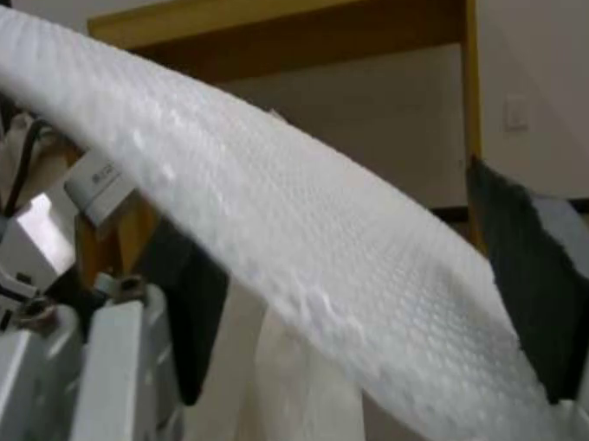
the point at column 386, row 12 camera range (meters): 1.40
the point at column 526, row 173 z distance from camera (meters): 1.65
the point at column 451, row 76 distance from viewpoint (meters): 1.62
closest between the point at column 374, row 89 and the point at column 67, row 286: point at column 67, row 286
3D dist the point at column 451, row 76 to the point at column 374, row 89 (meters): 0.31
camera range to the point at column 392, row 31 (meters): 1.49
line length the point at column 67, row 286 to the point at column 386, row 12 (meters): 1.37
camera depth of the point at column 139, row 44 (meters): 1.49
